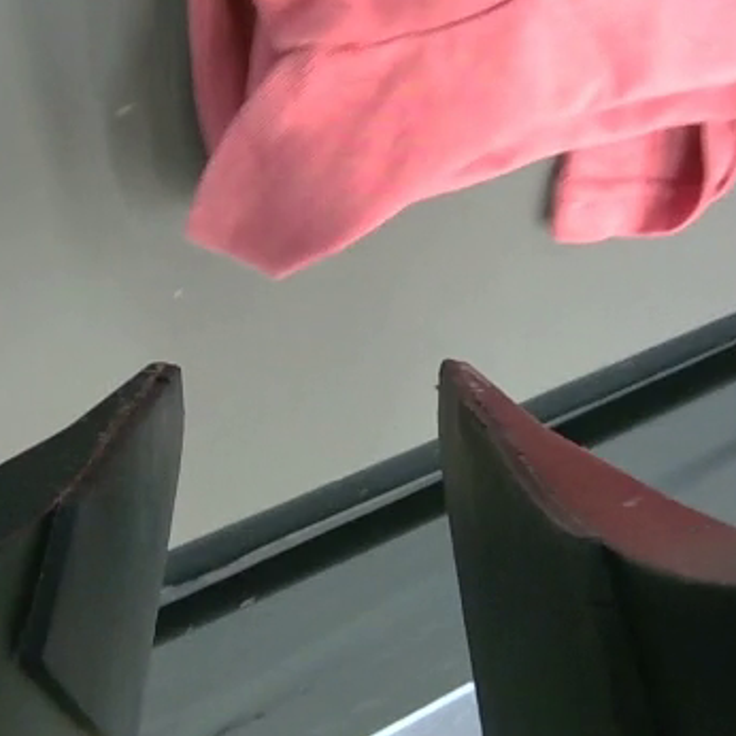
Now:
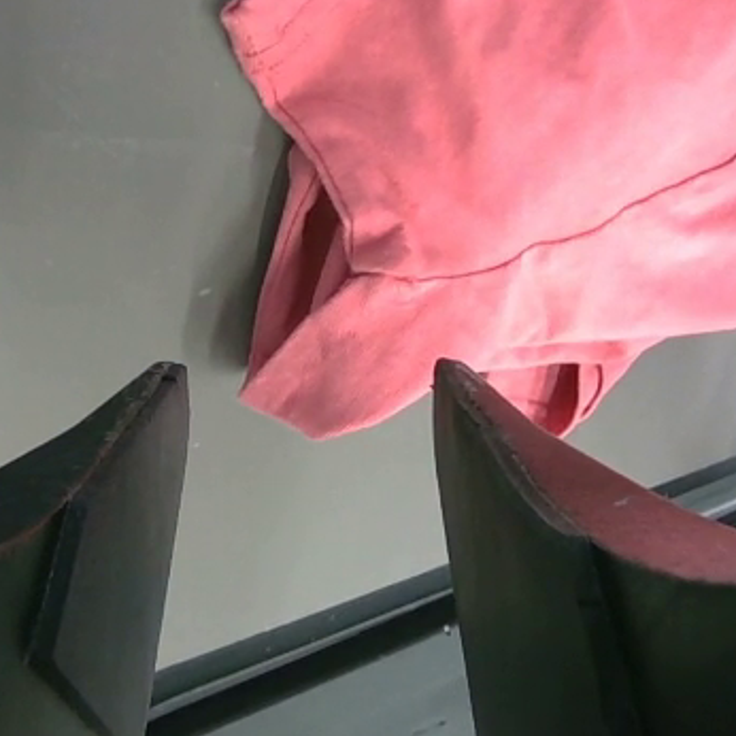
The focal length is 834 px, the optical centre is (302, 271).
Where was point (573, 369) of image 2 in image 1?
[695, 130]
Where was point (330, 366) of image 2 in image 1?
[272, 182]
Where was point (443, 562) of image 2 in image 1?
[559, 380]
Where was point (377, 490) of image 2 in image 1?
[446, 312]
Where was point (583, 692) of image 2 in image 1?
on the gripper
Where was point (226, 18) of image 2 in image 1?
out of view
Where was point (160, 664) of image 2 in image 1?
[215, 521]
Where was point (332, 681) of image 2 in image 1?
[439, 517]
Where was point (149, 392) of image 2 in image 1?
on the gripper
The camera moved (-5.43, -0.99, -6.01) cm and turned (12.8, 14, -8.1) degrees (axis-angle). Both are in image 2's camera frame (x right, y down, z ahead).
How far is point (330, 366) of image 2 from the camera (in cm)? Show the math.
Same point in image 1: (272, 182)
Lens distortion: small
With the camera's turn undone = (272, 182) rotated by (-12.8, -14, 8.1) degrees = (62, 351)
Parallax in x = 62 - 330 = -268 px
Pixels from centre = 62 - 302 = -240 px
Depth = (focal length × move right - pixels from centre × move ahead) / parallax = (834 × (-5.43) - (-240) × (-6.01)) / (-268) = (-4528.62 - 1442.4) / (-268) = -5971.02 / (-268) = 22.3 cm
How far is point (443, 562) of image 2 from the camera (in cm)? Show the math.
Same point in image 1: (559, 380)
Lens distortion: small
With the camera's turn undone = (559, 380) rotated by (-12.8, -14, 8.1) degrees = (325, 592)
Parallax in x = 325 - 443 = -118 px
Pixels from centre = 325 - 302 = 23 px
Depth = (focal length × move right - pixels from centre × move ahead) / parallax = (834 × (-5.43) - 23 × (-6.01)) / (-118) = (-4528.62 - (-138.23)) / (-118) = -4390.39 / (-118) = 37.2 cm
